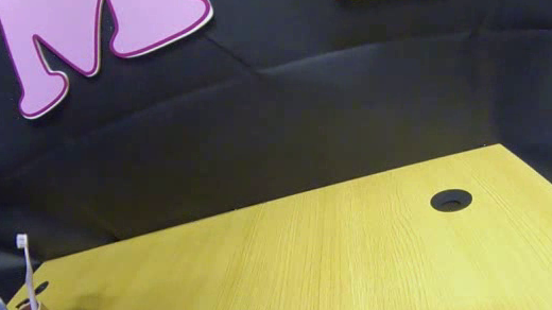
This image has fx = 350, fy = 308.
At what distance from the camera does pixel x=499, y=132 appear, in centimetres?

Pixel x=499, y=132 sits about 44.1 cm away.

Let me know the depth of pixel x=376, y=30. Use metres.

Depth: 0.395 m.

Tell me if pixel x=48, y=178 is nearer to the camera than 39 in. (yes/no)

yes

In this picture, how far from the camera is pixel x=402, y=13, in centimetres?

Estimated at 37.8 cm.

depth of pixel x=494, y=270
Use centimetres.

About 24.8 cm from the camera.

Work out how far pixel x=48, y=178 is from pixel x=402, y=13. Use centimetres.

About 65.4 cm, straight-line.

